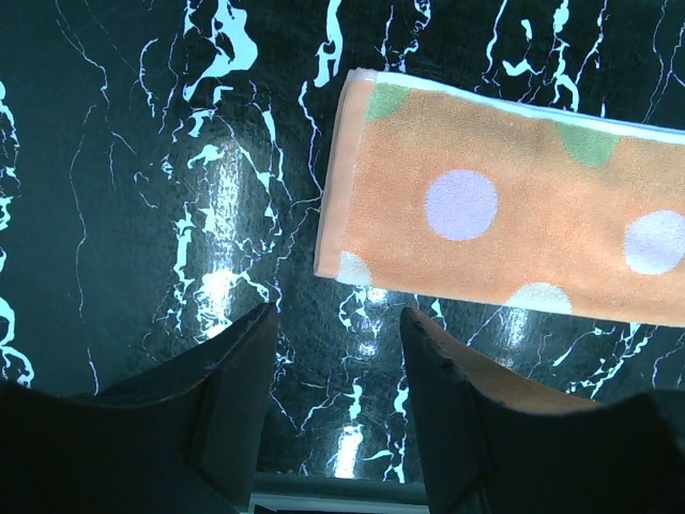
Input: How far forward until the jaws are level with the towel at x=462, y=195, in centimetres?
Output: 11.2 centimetres
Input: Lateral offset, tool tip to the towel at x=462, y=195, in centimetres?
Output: right: 7.3 centimetres
